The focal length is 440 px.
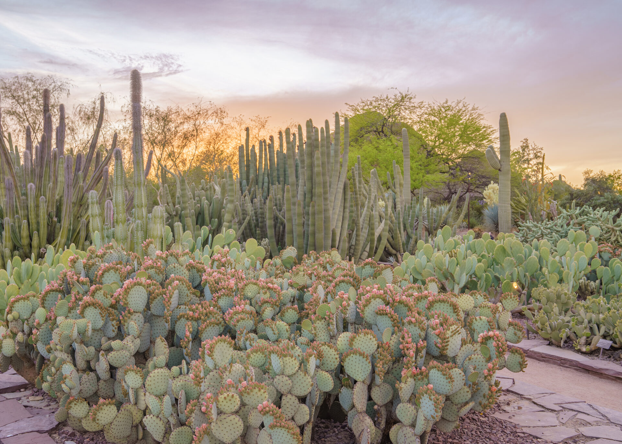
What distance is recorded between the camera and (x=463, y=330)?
2.26m

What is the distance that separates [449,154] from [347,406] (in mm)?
25798

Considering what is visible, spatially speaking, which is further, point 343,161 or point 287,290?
point 343,161

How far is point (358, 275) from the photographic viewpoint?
3156mm

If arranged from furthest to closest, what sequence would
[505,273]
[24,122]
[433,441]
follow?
1. [24,122]
2. [505,273]
3. [433,441]

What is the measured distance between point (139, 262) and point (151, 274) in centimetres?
31

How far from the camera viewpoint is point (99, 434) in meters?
2.37

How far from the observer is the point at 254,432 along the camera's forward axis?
1.75 m

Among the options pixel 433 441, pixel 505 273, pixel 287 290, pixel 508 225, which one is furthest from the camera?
pixel 508 225

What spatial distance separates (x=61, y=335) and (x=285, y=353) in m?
1.33

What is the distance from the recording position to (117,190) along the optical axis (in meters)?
3.51

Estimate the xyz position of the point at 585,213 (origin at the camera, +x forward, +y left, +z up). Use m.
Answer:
(8.25, -5.14, 0.15)

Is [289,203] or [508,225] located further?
[508,225]

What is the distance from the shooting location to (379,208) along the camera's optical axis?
24.2 feet

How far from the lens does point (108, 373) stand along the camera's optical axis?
7.72 feet

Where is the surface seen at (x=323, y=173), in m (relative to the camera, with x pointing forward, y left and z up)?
(5.15, -0.15, 0.57)

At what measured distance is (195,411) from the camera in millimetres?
1772

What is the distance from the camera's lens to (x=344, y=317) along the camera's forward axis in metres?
2.31

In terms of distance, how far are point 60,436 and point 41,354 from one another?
25.6 inches

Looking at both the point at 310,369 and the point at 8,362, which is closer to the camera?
the point at 310,369

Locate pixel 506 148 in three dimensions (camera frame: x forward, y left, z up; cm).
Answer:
(941, -417, 158)

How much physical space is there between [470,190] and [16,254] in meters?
26.0

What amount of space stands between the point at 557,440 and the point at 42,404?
117 inches
